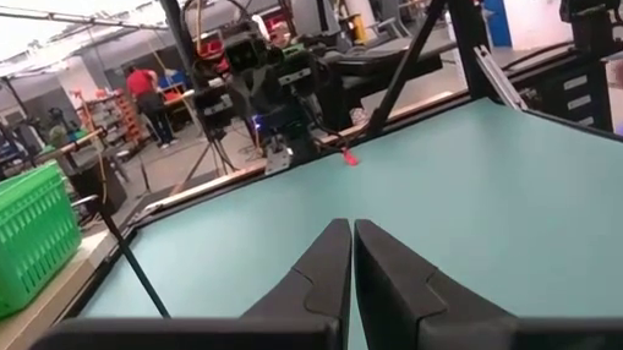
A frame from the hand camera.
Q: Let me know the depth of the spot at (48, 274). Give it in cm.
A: 30.2
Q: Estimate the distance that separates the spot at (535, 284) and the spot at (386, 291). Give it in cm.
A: 26.1
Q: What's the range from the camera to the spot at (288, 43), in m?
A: 0.573
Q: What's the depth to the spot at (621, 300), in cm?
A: 24.7
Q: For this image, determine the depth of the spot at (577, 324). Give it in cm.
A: 3.5
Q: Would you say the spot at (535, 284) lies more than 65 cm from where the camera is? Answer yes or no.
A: no
